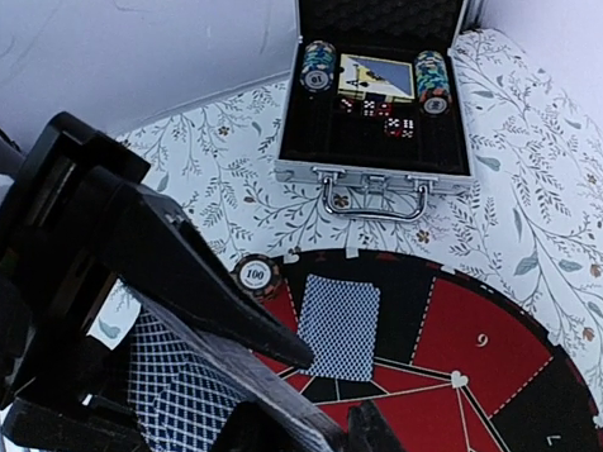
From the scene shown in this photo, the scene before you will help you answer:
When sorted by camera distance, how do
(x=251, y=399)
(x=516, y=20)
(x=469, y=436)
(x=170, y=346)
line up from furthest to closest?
(x=516, y=20) > (x=469, y=436) > (x=170, y=346) > (x=251, y=399)

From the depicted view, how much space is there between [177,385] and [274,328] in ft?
0.11

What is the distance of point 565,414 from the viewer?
319 millimetres

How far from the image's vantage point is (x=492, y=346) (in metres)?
0.36

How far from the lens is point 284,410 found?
8.4cm

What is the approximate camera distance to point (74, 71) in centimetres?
45.4

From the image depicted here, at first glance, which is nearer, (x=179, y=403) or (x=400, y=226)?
(x=179, y=403)

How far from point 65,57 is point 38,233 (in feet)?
1.46

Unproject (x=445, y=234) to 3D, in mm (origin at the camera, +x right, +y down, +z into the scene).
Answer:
(144, 10, 417)

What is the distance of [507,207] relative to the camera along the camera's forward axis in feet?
1.41

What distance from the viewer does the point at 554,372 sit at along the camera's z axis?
1.115 feet

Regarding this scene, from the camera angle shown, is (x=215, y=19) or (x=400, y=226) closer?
(x=400, y=226)

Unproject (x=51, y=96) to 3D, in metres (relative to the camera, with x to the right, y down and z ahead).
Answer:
(-0.318, -0.159, 0.466)

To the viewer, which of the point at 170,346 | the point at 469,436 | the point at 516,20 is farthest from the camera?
the point at 516,20

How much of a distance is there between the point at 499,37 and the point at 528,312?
1.458ft

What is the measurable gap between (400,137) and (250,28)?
0.24m

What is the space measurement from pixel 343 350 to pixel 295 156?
193 millimetres

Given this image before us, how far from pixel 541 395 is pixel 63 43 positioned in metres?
0.62

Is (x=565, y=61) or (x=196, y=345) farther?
(x=565, y=61)

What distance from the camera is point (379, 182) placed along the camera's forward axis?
16.69 inches

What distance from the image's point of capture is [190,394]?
110mm

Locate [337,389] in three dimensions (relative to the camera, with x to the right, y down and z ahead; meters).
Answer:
(0.030, 0.137, 0.344)

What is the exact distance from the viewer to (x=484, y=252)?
40.6 cm
